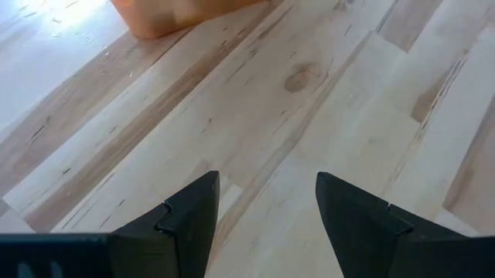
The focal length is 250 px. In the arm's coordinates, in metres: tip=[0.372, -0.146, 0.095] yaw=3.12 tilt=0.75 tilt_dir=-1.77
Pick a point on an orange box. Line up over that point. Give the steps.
Orange box: at (153, 18)
Going straight down, the gripper lands at: (243, 211)
Gap right in the image ≈ -0.082 m
Gap up in the image ≈ 0.153 m
Image right, in the arm's axes = (cos(yaw), sin(yaw)) = (cos(3.12), sin(3.12)) = (-1.000, 0.022)
Image up, in the arm's axes = (-sin(yaw), cos(yaw)) = (-0.022, -1.000)
Move = gap right * image right + gap up * image up = -0.082 * (-1.000, 0.022) + 0.153 * (-0.022, -1.000) = (0.079, -0.155) m
New position = tip + move = (0.372, -0.146) + (0.079, -0.155) = (0.451, -0.301) m
Distance to move = sqrt(0.079^2 + (-0.155)^2) = 0.174 m
Lined up already (within 0.02 m)? 0.174 >= 0.02, so no
